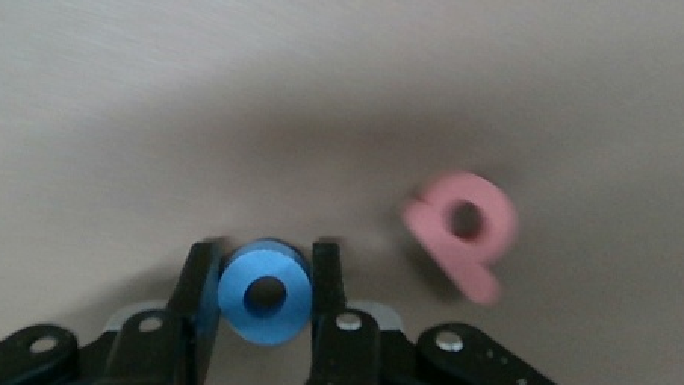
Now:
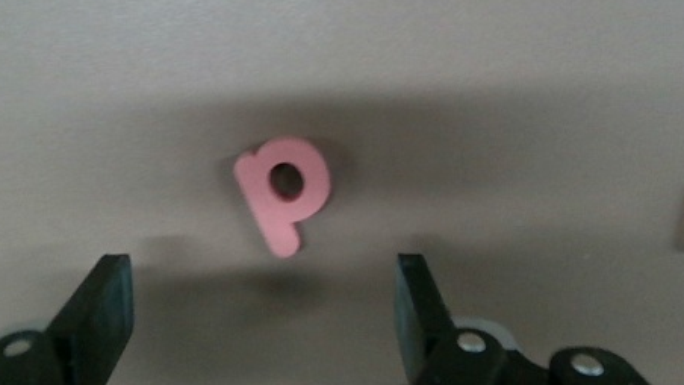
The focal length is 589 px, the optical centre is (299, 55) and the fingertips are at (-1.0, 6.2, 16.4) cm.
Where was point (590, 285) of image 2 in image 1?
out of view
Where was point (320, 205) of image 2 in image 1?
[509, 245]
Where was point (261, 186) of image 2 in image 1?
[437, 229]
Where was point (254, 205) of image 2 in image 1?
[433, 248]
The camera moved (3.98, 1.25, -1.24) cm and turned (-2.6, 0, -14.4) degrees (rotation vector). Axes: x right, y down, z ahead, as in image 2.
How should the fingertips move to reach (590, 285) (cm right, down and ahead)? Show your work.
Match in image 1: out of view, so can't triangulate
Depth ≈ 18.3 cm
Right of the camera ≈ 9.2 cm
Down from the camera ≈ 7.2 cm
Offset = (right, down, depth) − fingertips = (9.2, 7.2, 18.3) − (-1.0, 6.2, 16.4) = (10.2, 1.0, 1.9) cm
Between the fingers? no
